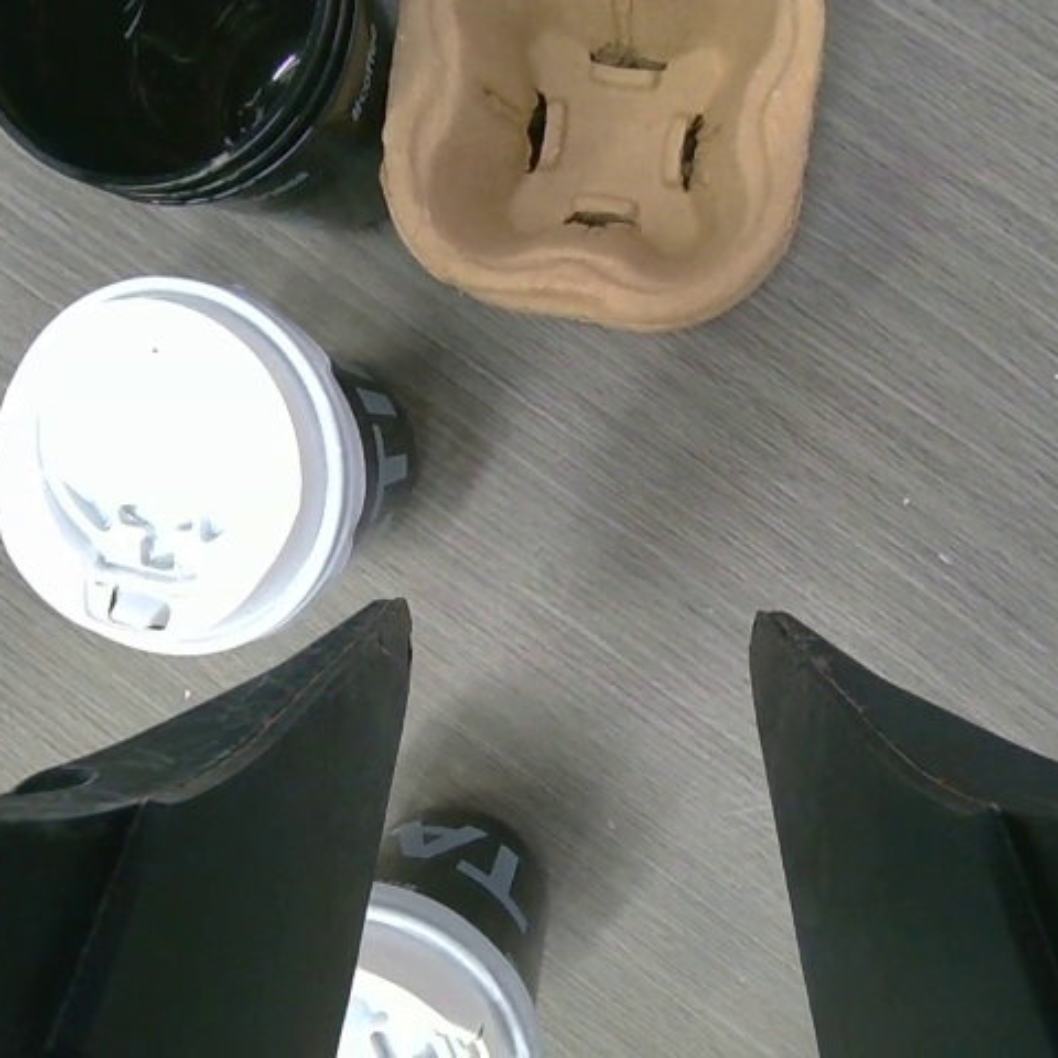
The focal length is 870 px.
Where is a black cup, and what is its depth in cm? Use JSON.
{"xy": [155, 100], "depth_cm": 23.4}
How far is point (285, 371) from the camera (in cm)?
19.1
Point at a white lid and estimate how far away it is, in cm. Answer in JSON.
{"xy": [150, 483], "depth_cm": 19.9}
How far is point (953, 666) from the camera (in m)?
0.273
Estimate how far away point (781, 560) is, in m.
0.277
